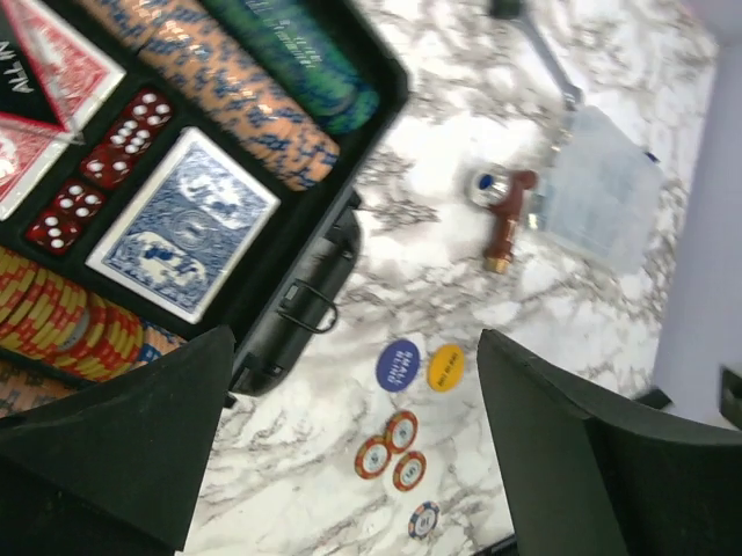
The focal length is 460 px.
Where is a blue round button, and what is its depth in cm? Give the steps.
Pixel: (398, 365)
Edge pixels: (386, 389), (410, 342)
Apparent span = √((410 - 386)² + (389 - 342)²) = 53 px
True span ≈ 4.6 cm
Distance from the camera = focal length · true span / apparent span = 460 · 4.6 / 53 = 39.9 cm
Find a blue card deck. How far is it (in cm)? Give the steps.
Pixel: (174, 246)
Edge pixels: (140, 295), (232, 160)
Apparent span = √((232 - 140)² + (295 - 160)²) = 163 px
True span ≈ 9.0 cm
Distance from the camera = focal length · true span / apparent span = 460 · 9.0 / 163 = 25.4 cm
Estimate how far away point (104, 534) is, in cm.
8.0
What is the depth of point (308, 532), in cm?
37.4
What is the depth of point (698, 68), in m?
0.665
